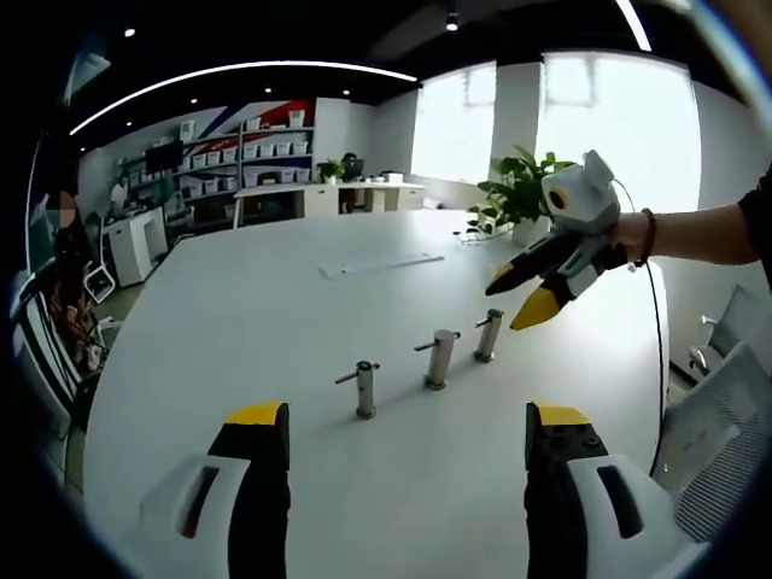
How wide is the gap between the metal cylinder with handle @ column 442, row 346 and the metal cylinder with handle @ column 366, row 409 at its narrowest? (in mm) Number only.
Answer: 43
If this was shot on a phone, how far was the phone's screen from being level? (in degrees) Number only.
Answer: 63
